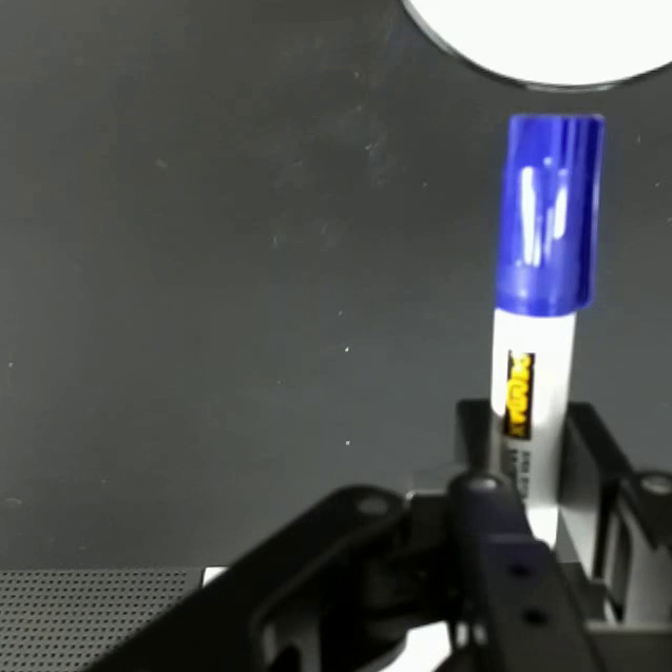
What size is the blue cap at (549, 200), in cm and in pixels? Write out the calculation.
True size ≈ 3.7 cm
Edges: (542, 315), (555, 115)
Size in the image = √((555 − 542)² + (315 − 115)²) = 200 px
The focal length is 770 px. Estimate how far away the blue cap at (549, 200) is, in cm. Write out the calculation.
Depth = focal length × true size / size in the image = 770 × 3.7 / 200 = 14.2 cm
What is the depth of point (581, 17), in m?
0.167
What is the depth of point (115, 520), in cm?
47.0
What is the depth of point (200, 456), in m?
0.425
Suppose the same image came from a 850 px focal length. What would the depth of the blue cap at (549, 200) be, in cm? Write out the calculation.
Depth = focal length × true size / size in the image = 850 × 3.7 / 200 = 15.7 cm
